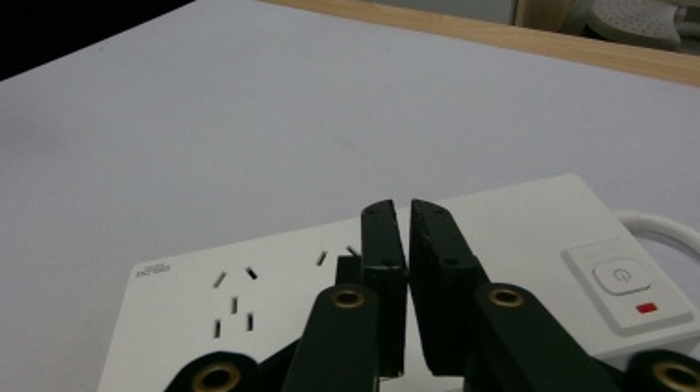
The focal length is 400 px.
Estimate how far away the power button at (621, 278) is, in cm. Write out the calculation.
Real size ≈ 1.4 cm
Edges: (617, 258), (625, 293)
Size in pixels = √((625 − 617)² + (293 − 258)²) = 36 px
Depth = focal length × real size / size in pixels = 400 × 1.4 / 36 = 15.6 cm
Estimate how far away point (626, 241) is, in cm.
16.0
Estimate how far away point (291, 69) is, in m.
0.351
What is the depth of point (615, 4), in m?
1.565
